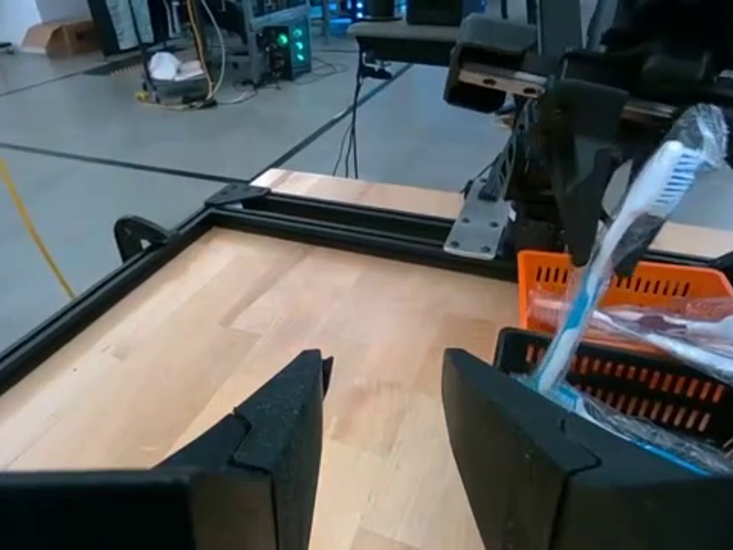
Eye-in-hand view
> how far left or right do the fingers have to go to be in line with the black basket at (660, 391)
right 19.5 cm
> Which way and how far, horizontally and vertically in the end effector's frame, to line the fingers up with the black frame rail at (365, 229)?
right 2.3 cm, then down 8.0 cm
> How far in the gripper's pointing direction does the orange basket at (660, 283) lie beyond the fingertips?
27.3 cm
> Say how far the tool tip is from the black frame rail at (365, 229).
44.7 cm
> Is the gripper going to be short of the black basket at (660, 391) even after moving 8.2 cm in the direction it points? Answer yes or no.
yes
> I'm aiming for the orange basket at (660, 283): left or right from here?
right
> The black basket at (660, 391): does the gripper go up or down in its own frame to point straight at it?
down
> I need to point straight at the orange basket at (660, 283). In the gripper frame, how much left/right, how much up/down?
right 25.0 cm, then down 8.1 cm
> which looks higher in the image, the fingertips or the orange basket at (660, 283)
the orange basket at (660, 283)
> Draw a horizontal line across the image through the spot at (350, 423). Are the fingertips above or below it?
above
